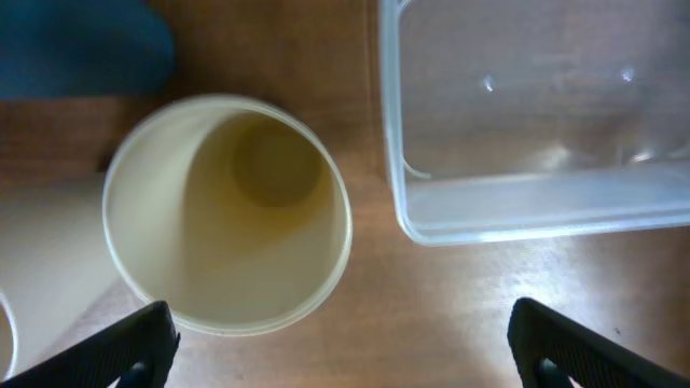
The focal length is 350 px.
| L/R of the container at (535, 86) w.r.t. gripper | Right |
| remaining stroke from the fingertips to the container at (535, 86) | 228 millimeters |
